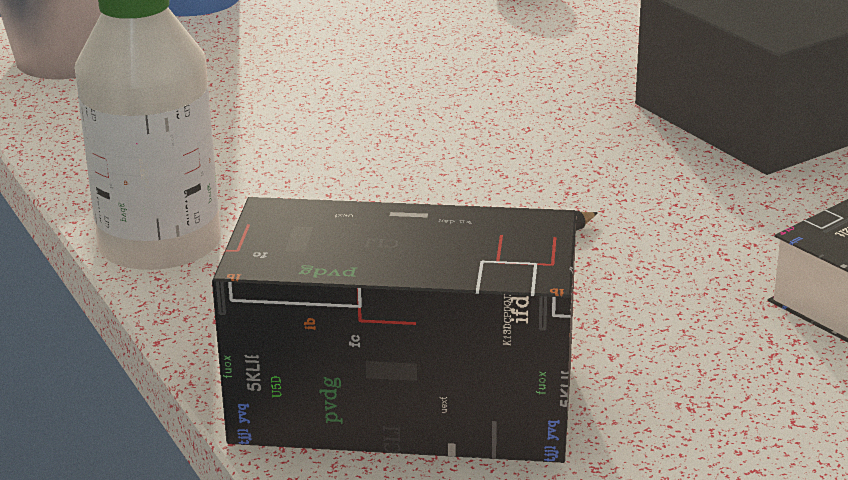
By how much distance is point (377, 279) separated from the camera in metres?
0.591

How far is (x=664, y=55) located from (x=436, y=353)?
1.030 feet

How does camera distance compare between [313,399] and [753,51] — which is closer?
[313,399]

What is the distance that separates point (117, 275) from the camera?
740 mm

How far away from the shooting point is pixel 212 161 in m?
0.745

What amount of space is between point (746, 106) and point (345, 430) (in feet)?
0.988

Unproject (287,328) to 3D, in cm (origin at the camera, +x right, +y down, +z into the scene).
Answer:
(-4.9, 3.2, 60.0)

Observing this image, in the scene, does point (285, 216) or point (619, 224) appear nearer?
point (285, 216)

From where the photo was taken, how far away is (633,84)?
2.985ft

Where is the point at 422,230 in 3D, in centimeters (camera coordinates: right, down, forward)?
(-0.1, -0.4, 62.1)

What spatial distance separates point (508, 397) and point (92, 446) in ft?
4.581

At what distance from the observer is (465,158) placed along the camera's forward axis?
835mm

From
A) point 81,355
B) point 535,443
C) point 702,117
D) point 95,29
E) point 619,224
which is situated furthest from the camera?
point 81,355

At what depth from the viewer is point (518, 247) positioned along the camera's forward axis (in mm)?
609

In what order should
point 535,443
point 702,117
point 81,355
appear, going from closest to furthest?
point 535,443 → point 702,117 → point 81,355

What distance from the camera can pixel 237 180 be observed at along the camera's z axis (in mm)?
818

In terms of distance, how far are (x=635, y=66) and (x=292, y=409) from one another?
390 millimetres

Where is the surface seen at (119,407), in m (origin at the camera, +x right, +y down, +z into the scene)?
(-0.366, 0.201, 1.991)

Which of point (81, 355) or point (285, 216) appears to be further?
point (81, 355)

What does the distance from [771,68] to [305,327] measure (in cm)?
30.4

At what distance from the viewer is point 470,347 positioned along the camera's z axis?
595mm

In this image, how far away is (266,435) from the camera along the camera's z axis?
62.5 centimetres

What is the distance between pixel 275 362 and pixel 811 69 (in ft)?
1.094
